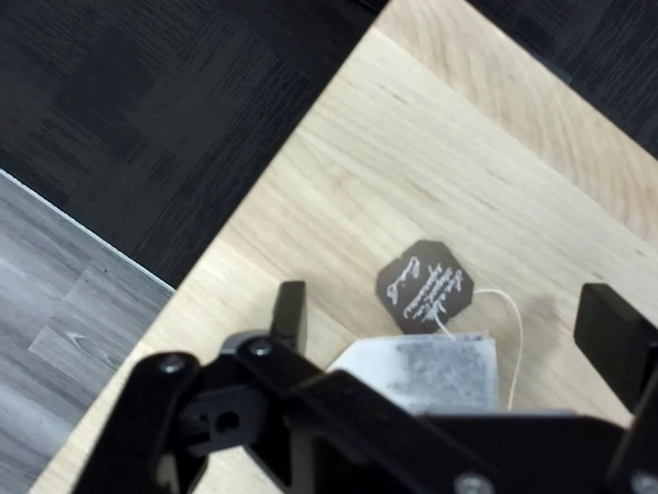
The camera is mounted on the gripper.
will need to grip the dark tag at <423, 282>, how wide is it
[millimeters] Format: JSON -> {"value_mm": 28}
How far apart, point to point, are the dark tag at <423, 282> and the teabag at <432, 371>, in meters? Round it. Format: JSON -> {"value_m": 0.03}
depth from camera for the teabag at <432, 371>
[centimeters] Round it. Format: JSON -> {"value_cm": 16}
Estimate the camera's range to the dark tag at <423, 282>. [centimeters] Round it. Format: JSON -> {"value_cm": 17}
